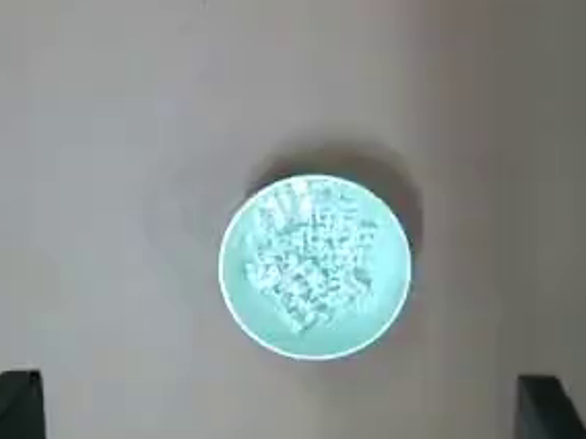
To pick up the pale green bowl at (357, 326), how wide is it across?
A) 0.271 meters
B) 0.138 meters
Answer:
B
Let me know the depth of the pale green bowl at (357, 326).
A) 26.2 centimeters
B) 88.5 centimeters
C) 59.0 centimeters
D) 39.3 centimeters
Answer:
C
